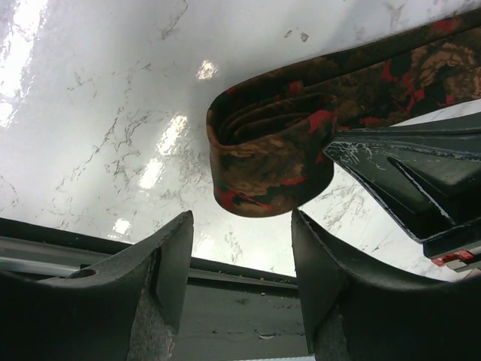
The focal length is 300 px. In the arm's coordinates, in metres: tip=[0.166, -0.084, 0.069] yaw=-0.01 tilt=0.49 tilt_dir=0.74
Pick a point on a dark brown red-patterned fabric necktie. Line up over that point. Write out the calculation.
Dark brown red-patterned fabric necktie: pixel (271, 124)
Spot straight below the gripper: (227, 195)
Gap right in the picture ~ 0.035 m
Gap up in the picture ~ 0.030 m
Picture right, in the arm's axes = (cos(yaw), sin(yaw)) = (cos(-0.01), sin(-0.01)) = (1.000, -0.010)
Picture up, in the arm's axes = (-sin(yaw), cos(yaw)) = (0.010, 1.000)
Move = gap right * picture right + gap up * picture up = 0.035 * (1.000, -0.010) + 0.030 * (0.010, 1.000) = (0.035, 0.030) m
New position = tip + move = (0.166, -0.084) + (0.035, 0.030) = (0.201, -0.054) m
Distance to move = sqrt(0.035**2 + 0.030**2) = 0.046 m
Lined up to begin with (within 0.02 m)? 0.046 >= 0.02, so no
